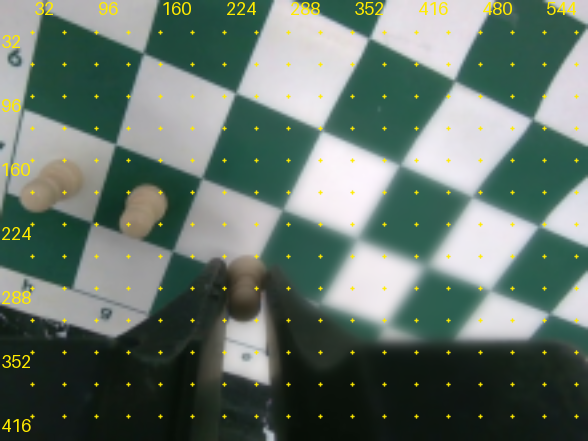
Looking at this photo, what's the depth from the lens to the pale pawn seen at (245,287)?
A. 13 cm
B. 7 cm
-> A.
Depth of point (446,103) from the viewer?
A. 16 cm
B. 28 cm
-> A.
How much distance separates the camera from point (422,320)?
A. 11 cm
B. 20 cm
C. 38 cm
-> B.
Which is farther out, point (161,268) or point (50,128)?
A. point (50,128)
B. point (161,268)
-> B.
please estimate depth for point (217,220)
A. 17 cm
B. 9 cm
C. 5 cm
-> A.
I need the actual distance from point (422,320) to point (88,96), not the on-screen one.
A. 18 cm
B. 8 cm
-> A.
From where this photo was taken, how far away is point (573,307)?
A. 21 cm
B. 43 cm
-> A.
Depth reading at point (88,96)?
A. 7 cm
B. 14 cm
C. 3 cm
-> B.
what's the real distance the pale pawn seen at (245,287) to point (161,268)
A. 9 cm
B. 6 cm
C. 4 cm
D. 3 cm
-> B.
